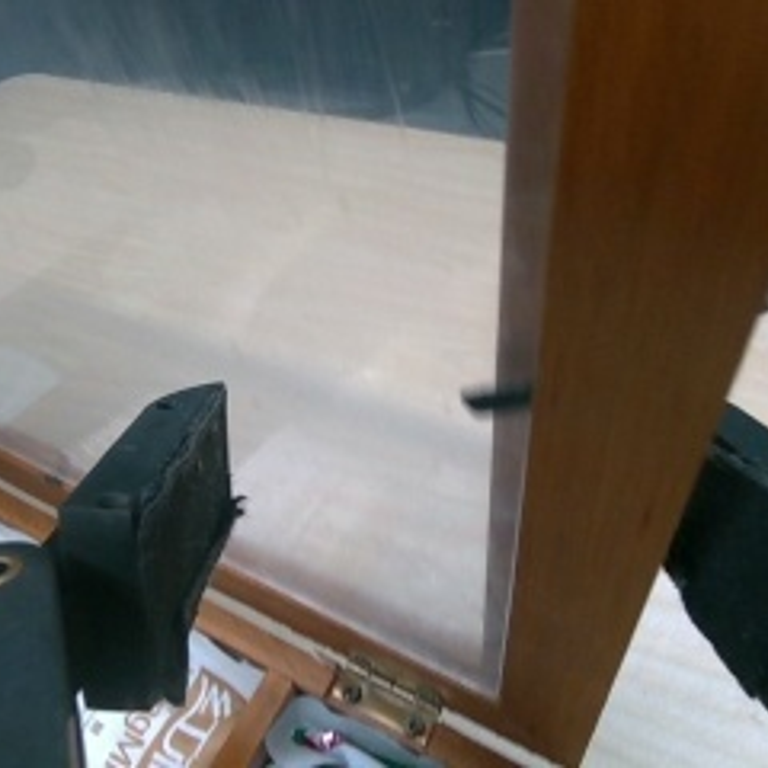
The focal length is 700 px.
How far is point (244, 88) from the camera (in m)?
0.06
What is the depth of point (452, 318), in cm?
6.7
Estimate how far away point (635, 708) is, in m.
0.20
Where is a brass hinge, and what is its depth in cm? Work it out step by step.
Location: (398, 702)
Edges: (341, 673), (434, 722)
Apparent span = sqrt((434 - 341)**2 + (722 - 673)**2) = 105 px
True span ~ 2.4 cm
Distance from the camera = focal length * true span / apparent span = 700 * 2.4 / 105 = 16.0 cm
